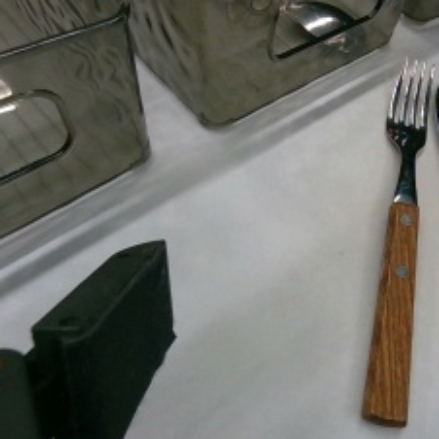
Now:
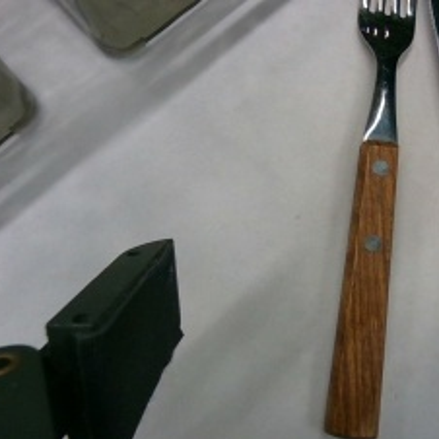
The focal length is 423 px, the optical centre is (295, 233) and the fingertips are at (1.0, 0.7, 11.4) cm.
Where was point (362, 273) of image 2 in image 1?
[394, 292]
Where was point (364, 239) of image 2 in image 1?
[395, 268]
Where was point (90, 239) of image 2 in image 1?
[179, 250]
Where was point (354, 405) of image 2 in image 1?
[388, 392]
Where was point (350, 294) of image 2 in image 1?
[385, 306]
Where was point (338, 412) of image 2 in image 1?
[376, 397]
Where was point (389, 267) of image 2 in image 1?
[414, 293]
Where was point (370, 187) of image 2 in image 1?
[398, 232]
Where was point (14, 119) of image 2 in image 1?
[135, 158]
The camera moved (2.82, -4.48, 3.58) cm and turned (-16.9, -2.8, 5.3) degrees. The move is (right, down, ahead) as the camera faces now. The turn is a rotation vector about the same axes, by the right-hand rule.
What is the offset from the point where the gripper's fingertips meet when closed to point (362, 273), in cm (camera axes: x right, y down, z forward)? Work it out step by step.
In image 1: (394, 292)
Lens distortion: small
Corrected for the turn = (394, 292) rotated by (16.9, 2.8, -5.3) degrees = (416, 156)
Shift in y = 156 - 273 = -117 px
Pixels from centre = 156 - 233 = -77 px
Depth = (focal length * move down - pixels from centre * move ahead) / shift = (423 * (-4.48) - (-77) * 3.58) / (-117) = (-1895.04 - (-275.66)) / (-117) = -1619.38 / (-117) = 13.8 cm
Right of the camera = (x - centre x) * depth / focal length = (362 - 295) * 13.8 / 423 = 2.2 cm
Down from the camera = (y - centre y) * depth / focal length = (273 - 233) * 13.8 / 423 = 1.3 cm
From the fingertips = (right, down, depth) - fingertips = (2.2, 1.3, 13.8) - (1.0, 0.7, 11.4) = (1.2, 0.6, 2.4) cm
Between the fingers? no
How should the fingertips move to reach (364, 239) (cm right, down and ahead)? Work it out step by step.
In image 1: (395, 268)
Lens distortion: small
Corrected for the turn = (395, 268) rotated by (16.9, 2.8, -5.3) degrees = (417, 131)
Shift in y = 131 - 239 = -108 px
Pixels from centre = 131 - 233 = -102 px
Depth = (focal length * move down - pixels from centre * move ahead) / shift = (423 * (-4.48) - (-102) * 3.58) / (-108) = (-1895.04 - (-365.16)) / (-108) = -1529.88 / (-108) = 14.2 cm
Right of the camera = (x - centre x) * depth / focal length = (364 - 295) * 14.2 / 423 = 2.3 cm
Down from the camera = (y - centre y) * depth / focal length = (239 - 233) * 14.2 / 423 = 0.2 cm
From the fingertips = (right, down, depth) - fingertips = (2.3, 0.2, 14.2) - (1.0, 0.7, 11.4) = (1.3, -0.5, 2.8) cm
Between the fingers? no
